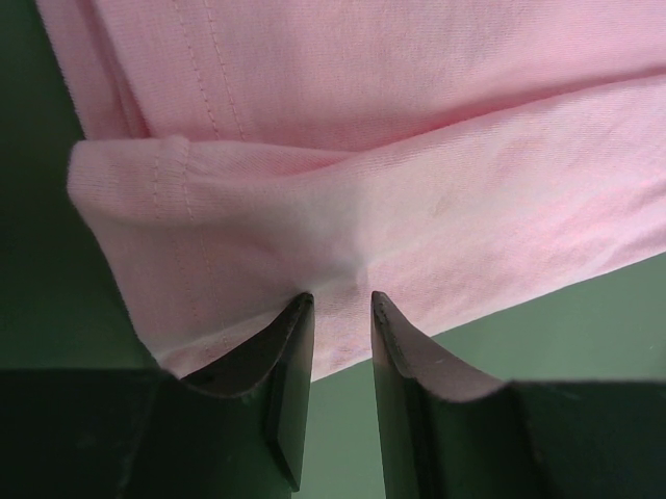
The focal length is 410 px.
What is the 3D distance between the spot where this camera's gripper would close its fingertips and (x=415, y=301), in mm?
38

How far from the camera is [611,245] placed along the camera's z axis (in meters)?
0.206

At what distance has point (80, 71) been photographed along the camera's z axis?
0.281ft

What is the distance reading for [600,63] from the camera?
147mm

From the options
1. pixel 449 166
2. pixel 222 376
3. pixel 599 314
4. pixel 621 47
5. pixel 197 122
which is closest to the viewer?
pixel 222 376

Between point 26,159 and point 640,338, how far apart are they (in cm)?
42.6

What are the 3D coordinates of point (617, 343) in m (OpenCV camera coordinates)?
(0.224, 0.075, 0.323)

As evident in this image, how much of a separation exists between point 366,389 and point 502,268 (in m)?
0.085

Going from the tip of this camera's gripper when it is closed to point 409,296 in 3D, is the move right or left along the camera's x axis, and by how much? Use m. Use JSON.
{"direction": "right", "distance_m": 0.028}

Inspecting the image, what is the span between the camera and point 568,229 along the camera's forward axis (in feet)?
0.613

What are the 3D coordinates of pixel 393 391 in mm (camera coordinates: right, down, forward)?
(11, 28, 79)

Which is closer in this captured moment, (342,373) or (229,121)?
(229,121)

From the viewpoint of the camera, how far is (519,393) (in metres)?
0.033

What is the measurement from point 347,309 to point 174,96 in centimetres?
9.7

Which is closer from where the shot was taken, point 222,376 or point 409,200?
point 222,376

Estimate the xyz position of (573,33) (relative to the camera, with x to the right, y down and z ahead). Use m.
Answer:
(0.078, -0.072, 0.133)

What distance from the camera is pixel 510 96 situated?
13.5 centimetres

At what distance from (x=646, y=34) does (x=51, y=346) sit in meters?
0.227

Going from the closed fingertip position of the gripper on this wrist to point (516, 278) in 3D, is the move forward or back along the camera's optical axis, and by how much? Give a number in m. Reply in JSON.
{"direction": "forward", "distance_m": 0.040}

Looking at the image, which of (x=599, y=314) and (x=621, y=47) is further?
(x=599, y=314)

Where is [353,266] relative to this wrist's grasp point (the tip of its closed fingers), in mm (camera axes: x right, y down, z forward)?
(4, -13, -8)

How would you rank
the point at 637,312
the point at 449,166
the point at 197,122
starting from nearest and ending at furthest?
the point at 197,122 < the point at 449,166 < the point at 637,312

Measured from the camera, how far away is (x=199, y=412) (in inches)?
1.73

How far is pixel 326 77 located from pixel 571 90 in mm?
98

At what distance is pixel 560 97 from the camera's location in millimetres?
140

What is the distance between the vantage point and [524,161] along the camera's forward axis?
0.136 metres

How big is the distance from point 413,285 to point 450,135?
69 mm
